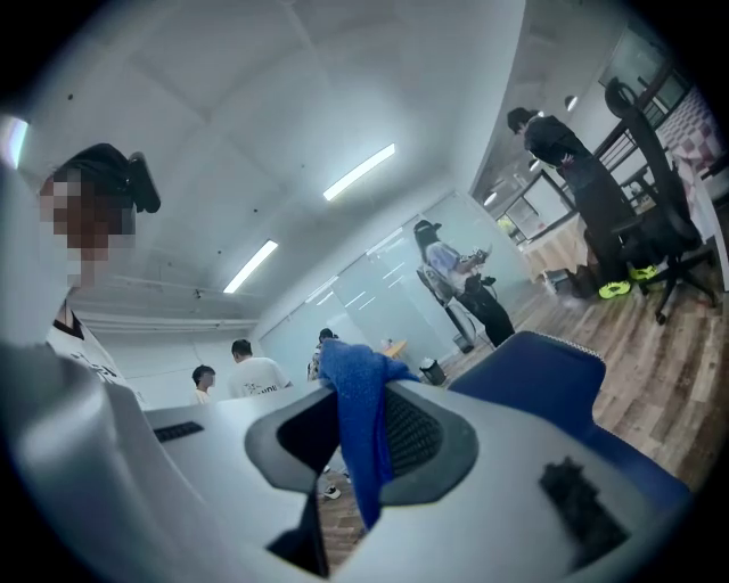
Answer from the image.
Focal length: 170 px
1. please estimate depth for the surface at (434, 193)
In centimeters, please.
I'd estimate 306.7 centimeters.
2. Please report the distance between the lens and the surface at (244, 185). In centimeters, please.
203.2 centimeters or so.
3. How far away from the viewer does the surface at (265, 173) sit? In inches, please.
Close to 81.8 inches.
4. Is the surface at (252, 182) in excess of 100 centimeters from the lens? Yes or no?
Yes
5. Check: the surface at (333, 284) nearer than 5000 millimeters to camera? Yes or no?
Yes
